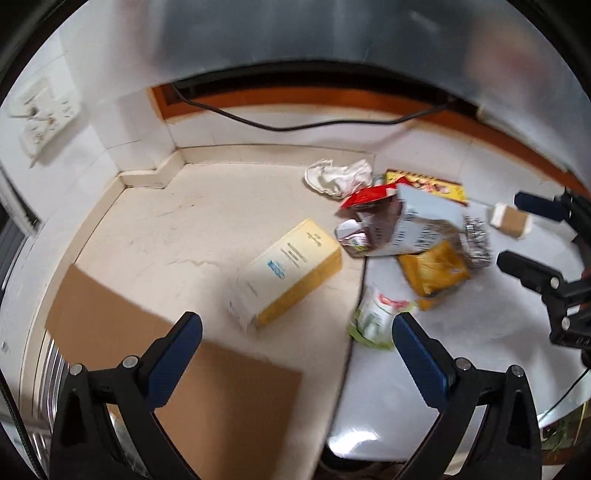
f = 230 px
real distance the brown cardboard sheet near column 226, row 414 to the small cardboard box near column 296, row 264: 17.1 centimeters
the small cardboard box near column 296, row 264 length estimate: 13.0 centimeters
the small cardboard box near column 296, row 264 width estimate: 6.3 centimeters
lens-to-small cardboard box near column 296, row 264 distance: 22.7 centimeters
